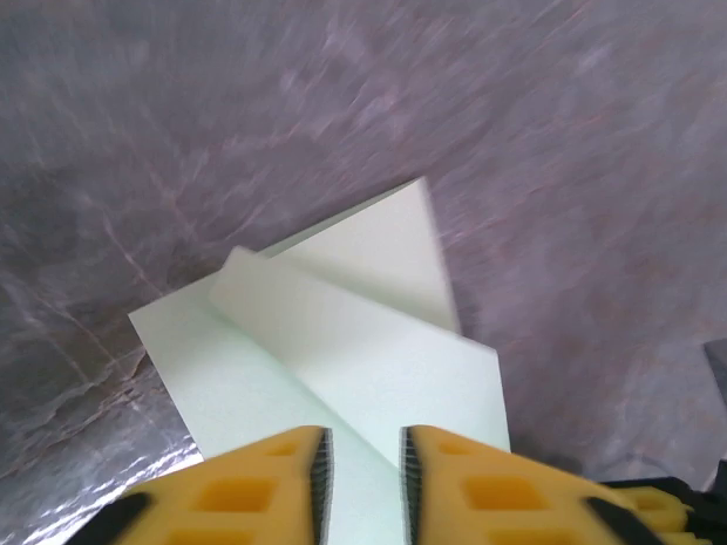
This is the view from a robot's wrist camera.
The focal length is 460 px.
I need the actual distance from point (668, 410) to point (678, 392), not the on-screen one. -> Just about 1.8 centimetres.
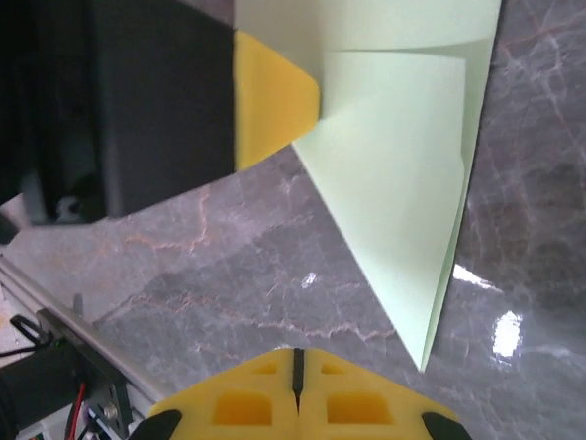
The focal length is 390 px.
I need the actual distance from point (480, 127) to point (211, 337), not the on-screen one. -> Just about 17.6 centimetres.
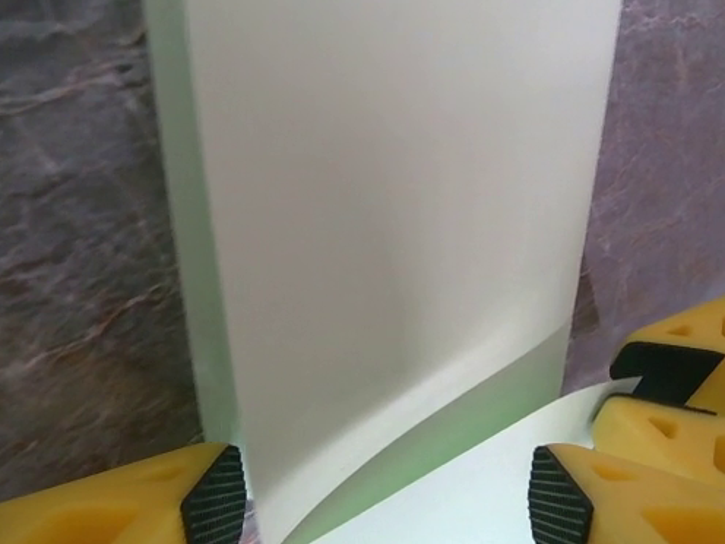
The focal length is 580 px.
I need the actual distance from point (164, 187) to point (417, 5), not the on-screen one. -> Just about 4.9 centimetres.
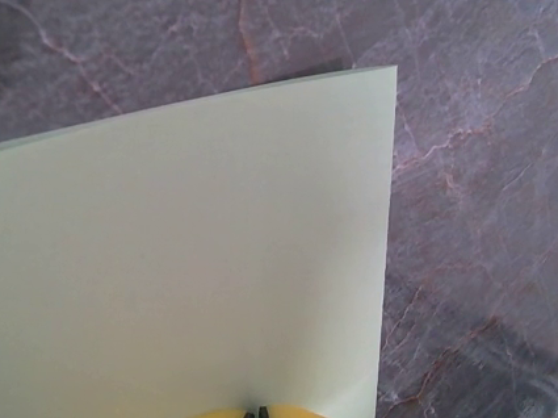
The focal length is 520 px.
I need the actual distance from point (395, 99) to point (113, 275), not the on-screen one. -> Just about 5.3 centimetres.
